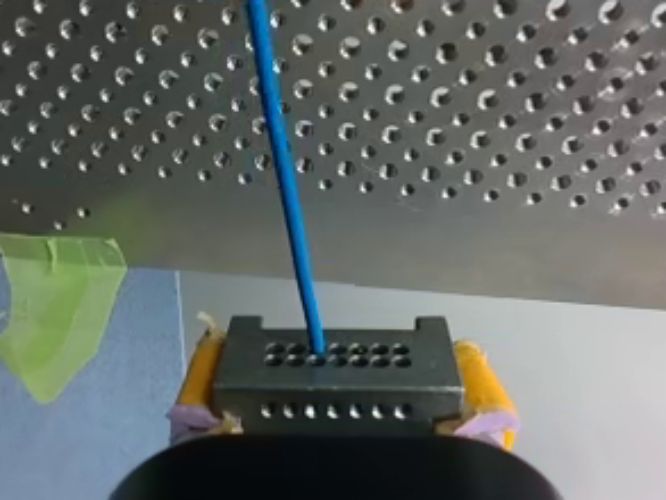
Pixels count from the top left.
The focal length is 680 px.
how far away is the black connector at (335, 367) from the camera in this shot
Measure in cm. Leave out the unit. 11.4
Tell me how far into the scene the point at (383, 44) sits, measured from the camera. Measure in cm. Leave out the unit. 28.5
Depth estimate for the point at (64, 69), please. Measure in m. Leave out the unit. 0.308
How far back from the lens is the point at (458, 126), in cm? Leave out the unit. 30.7
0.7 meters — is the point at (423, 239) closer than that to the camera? Yes.
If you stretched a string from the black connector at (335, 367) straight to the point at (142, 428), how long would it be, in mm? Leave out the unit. 451
